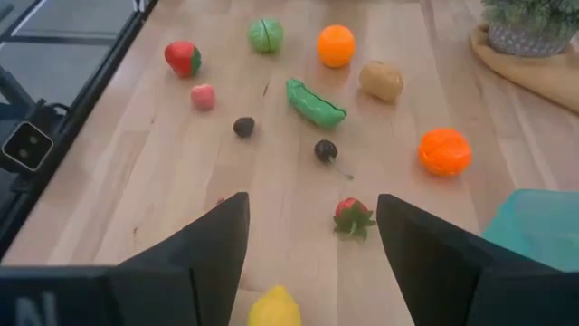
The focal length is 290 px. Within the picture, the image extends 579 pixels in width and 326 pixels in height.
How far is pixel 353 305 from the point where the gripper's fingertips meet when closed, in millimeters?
186

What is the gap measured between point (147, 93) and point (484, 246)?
434 millimetres

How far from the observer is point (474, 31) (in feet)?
1.40

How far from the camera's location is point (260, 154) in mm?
348

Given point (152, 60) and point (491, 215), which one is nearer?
point (491, 215)

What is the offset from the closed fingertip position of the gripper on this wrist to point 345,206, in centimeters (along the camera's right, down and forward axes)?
(4.2, 2.5, 16.6)

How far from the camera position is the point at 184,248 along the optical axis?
64mm

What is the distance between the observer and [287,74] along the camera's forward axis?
418 mm

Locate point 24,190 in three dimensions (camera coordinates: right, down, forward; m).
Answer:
(-0.286, 0.033, 0.315)

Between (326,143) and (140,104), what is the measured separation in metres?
0.26

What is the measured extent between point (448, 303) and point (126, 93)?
0.45 metres

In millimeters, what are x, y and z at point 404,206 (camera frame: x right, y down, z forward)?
(37, 14, 93)

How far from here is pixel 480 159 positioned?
334 millimetres

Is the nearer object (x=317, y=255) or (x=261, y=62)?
(x=317, y=255)

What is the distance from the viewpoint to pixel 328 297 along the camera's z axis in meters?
0.26

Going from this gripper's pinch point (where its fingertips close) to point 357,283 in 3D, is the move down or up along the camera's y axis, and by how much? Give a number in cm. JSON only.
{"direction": "down", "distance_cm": 9.3}

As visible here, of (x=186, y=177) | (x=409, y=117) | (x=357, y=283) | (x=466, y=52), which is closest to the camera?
(x=357, y=283)

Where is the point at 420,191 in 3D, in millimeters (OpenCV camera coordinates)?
(143, 34, 317)

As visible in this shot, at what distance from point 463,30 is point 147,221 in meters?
0.53

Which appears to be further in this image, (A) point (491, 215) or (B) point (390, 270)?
(A) point (491, 215)

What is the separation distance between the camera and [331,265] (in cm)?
27.4

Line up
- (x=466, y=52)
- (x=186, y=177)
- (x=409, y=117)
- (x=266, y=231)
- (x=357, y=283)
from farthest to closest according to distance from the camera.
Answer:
(x=466, y=52) > (x=409, y=117) > (x=186, y=177) > (x=266, y=231) > (x=357, y=283)

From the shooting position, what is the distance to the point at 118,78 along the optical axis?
429 millimetres

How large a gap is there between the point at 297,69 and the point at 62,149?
1.043ft

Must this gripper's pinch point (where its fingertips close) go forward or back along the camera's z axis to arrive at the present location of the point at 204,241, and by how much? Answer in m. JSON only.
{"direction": "back", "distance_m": 0.042}

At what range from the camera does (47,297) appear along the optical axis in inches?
1.35

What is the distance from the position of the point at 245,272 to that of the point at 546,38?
44.3 cm
